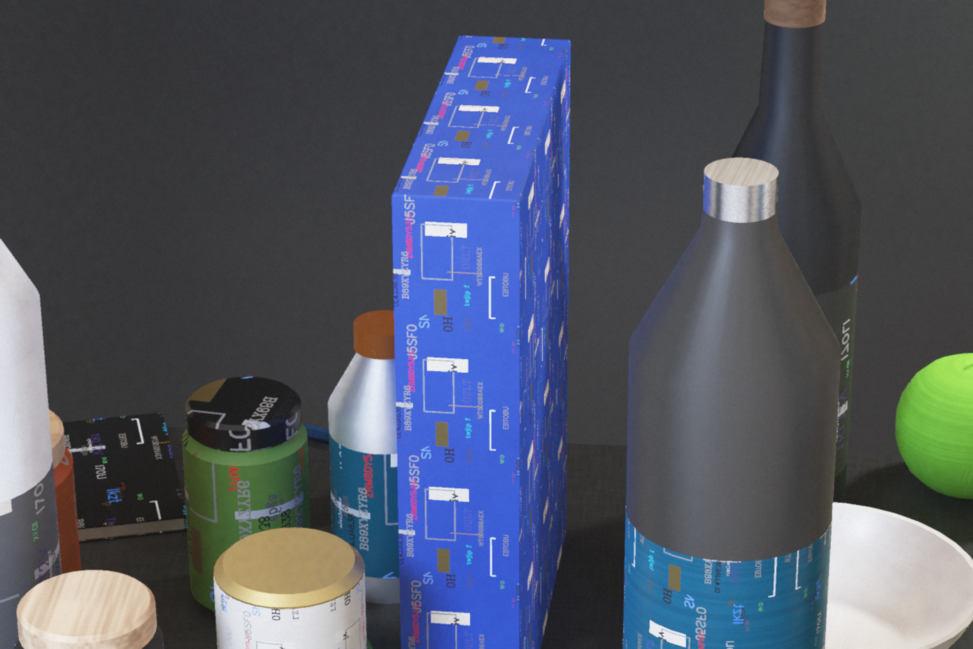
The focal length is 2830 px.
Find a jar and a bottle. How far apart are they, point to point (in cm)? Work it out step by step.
Jar: at (241, 470), depth ≈ 138.4 cm
Bottle: at (731, 437), depth ≈ 114.7 cm
Difference across the image ≈ 22.1 cm
Depth difference = 138.4 - 114.7 = 23.7 cm
Distance = √(difference across the image² + depth difference²) = √(22.1² + 23.7²) = 32.4 cm
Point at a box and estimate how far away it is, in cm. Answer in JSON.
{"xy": [483, 348], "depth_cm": 123.6}
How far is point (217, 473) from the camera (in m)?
1.39
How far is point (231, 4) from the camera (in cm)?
183.8
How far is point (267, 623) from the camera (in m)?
1.22
